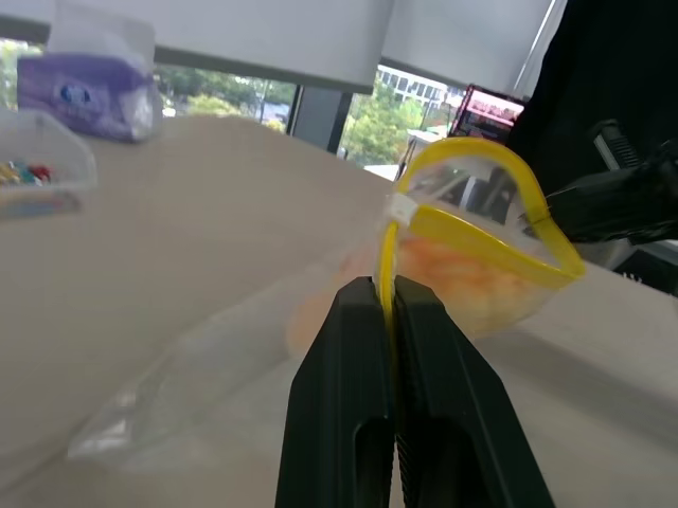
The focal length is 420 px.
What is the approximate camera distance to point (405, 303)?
0.255 feet

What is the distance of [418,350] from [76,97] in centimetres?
43.9

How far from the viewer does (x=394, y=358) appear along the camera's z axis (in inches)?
2.87

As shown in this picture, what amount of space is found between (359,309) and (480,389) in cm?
2.4

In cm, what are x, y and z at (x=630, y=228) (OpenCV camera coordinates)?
(15.8, -1.5, 22.3)

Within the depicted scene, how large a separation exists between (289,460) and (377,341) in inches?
0.89

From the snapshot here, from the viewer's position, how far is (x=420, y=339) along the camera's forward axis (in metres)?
0.069

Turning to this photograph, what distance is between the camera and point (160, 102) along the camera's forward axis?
17.95 inches

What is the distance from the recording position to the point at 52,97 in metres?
0.372

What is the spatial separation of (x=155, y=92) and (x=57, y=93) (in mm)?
99

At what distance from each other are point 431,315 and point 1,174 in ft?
1.018

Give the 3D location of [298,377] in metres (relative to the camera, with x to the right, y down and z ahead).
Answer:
(-0.007, 0.020, 0.068)

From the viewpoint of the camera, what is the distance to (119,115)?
40.6 centimetres

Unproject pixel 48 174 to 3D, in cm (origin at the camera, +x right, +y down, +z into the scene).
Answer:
(-20.1, -5.6, 28.4)

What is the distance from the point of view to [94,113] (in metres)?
0.393

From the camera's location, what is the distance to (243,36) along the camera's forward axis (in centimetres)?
85.3

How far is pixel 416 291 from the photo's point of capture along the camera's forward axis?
83 mm
